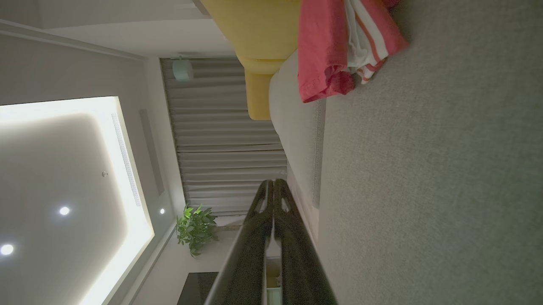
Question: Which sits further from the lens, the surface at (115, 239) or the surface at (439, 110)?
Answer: The surface at (115, 239)

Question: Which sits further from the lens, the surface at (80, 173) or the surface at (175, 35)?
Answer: The surface at (80, 173)

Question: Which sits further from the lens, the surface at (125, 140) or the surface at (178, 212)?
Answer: The surface at (178, 212)

